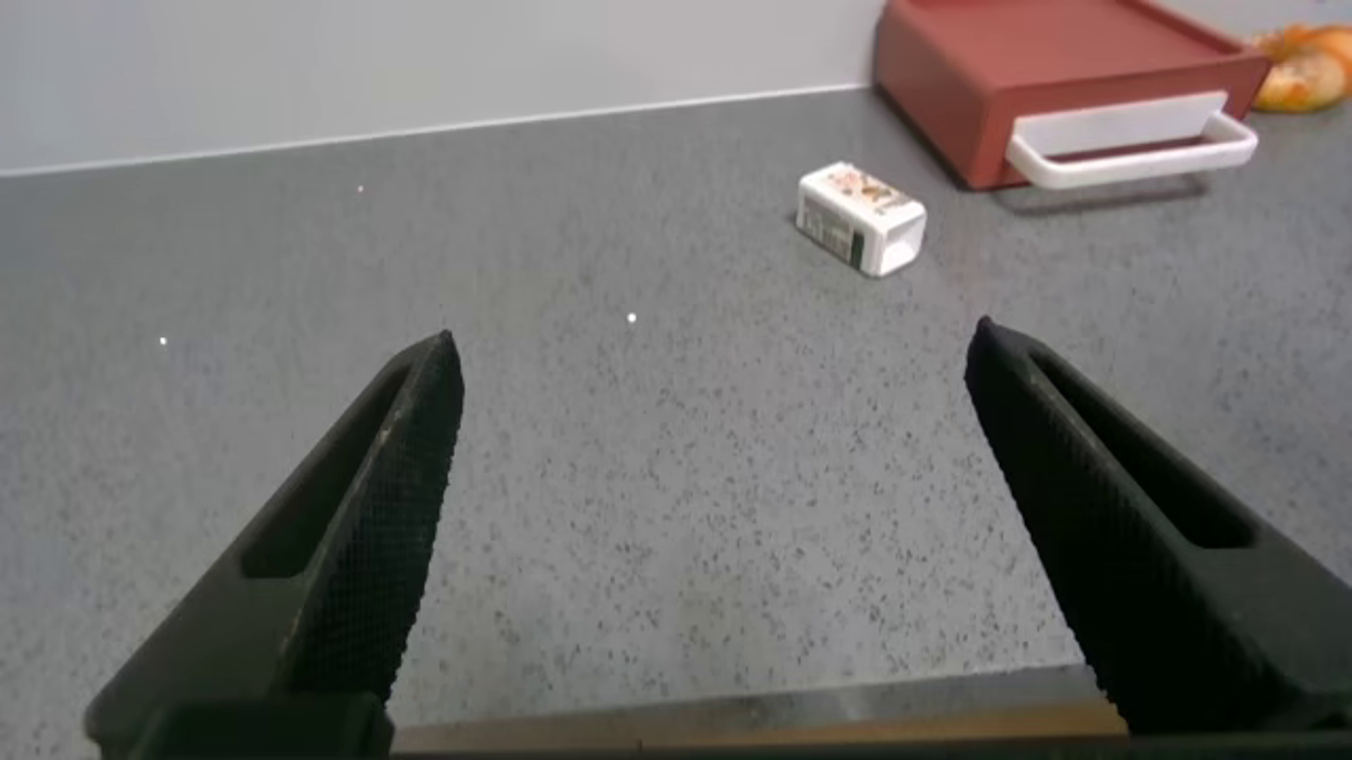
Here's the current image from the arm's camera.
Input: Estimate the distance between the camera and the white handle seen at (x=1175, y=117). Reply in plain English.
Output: The white handle seen at (x=1175, y=117) sits about 47.4 centimetres away.
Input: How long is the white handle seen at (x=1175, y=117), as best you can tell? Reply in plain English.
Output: It's 15.8 centimetres long.
